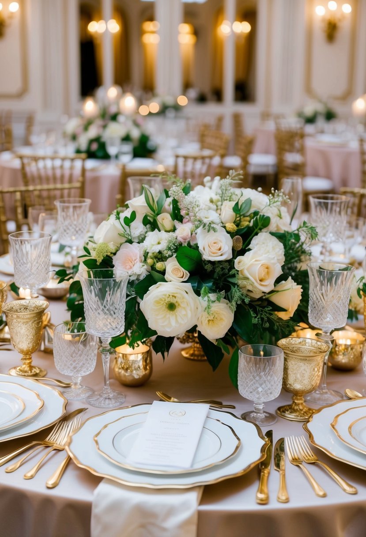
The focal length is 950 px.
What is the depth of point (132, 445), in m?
1.471
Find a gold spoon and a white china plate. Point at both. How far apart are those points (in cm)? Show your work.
Gold spoon: at (196, 400), depth ≈ 164.2 cm
White china plate: at (162, 482), depth ≈ 138.8 cm
Difference in the image plane ≈ 9.8 cm
Depth difference = 164.2 - 138.8 = 25.4 cm
Distance = √(difference in the image plane² + depth difference²) = √(9.8² + 25.4²) = 27.2 cm
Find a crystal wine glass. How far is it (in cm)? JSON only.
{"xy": [328, 313], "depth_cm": 169.2}
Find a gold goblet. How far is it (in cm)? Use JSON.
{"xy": [300, 373], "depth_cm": 160.8}
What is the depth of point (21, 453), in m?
1.488
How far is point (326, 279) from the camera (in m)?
1.688
